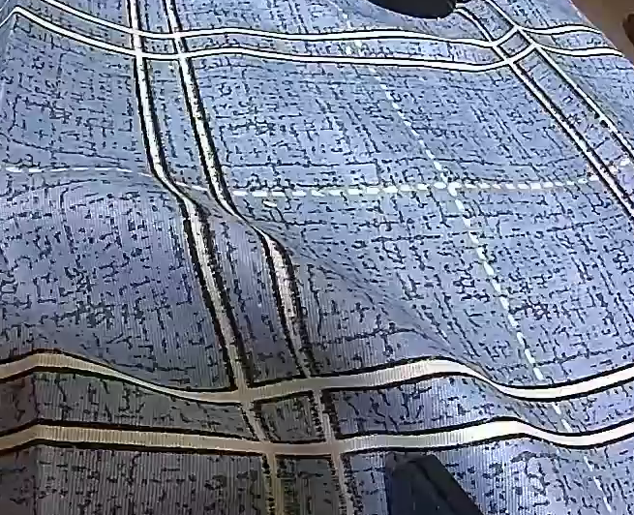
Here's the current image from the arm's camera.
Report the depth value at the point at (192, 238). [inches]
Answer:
5.1 inches
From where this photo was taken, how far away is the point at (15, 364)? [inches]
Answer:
4.1 inches
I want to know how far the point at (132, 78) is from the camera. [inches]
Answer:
7.3 inches
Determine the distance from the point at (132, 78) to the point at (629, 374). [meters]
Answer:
0.180 meters
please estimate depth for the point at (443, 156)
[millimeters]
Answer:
194 millimeters
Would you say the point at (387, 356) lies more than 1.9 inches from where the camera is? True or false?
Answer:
true
